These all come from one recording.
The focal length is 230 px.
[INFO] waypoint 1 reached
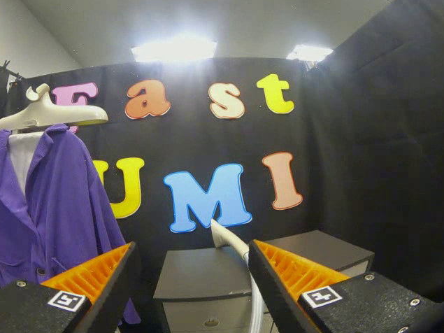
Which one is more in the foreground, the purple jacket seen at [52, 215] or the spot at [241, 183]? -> purple jacket seen at [52, 215]
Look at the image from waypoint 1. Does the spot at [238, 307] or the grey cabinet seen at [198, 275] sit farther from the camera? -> grey cabinet seen at [198, 275]
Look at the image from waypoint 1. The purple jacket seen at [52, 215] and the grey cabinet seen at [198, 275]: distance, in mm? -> 370
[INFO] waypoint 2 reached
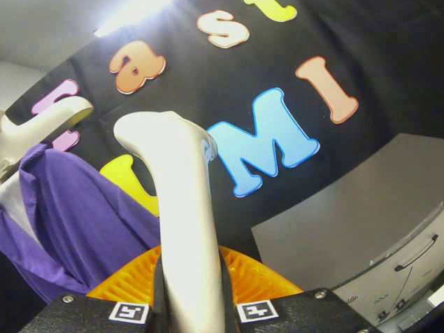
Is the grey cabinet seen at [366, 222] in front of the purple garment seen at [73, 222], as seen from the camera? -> no
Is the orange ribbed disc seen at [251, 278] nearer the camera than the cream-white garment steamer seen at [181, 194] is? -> yes
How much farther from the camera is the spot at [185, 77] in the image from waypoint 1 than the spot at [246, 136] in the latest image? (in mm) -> 303
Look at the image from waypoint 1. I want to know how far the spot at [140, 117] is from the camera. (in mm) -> 1007
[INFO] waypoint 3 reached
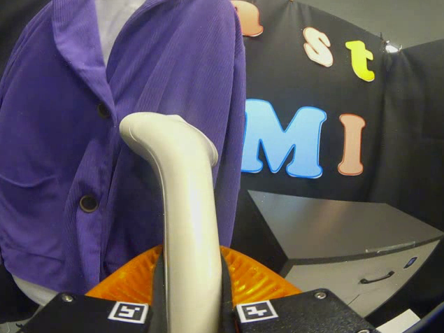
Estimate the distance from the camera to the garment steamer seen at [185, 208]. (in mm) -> 121
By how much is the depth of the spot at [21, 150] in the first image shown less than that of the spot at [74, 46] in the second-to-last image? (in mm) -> 1784
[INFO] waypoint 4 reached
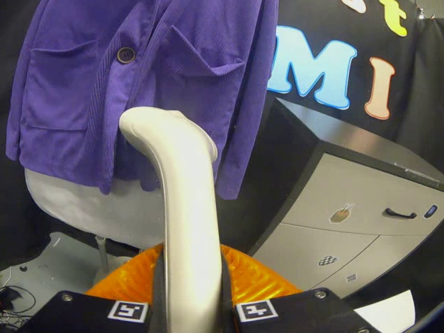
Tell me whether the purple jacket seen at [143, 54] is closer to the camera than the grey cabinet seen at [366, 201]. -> yes
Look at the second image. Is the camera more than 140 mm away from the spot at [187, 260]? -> no
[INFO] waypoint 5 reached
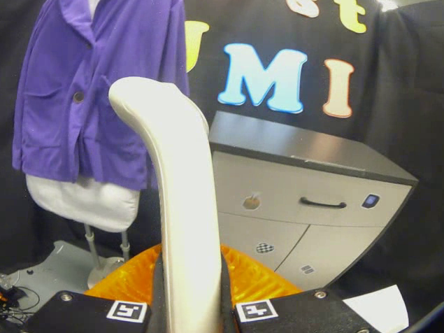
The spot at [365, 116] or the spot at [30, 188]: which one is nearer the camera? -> spot at [30, 188]
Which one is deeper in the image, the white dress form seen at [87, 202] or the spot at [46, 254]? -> spot at [46, 254]
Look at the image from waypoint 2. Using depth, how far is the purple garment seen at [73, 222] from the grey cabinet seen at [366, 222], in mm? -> 499
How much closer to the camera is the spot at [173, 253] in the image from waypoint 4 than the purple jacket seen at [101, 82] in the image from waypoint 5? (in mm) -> 248
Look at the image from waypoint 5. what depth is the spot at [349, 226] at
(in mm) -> 503
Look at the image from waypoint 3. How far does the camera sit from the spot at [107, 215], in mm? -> 230
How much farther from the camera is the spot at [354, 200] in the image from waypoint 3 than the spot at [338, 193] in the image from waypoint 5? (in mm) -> 460
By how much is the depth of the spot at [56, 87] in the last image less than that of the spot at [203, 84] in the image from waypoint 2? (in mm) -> 440
